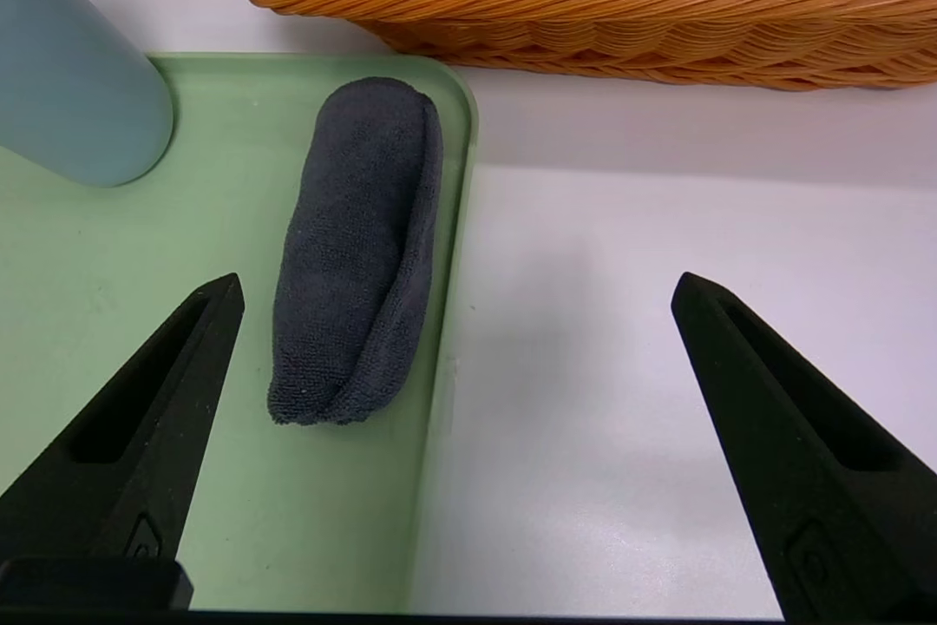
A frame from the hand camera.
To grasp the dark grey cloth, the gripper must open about 5.2 centimeters.
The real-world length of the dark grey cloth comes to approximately 12.4 centimeters.
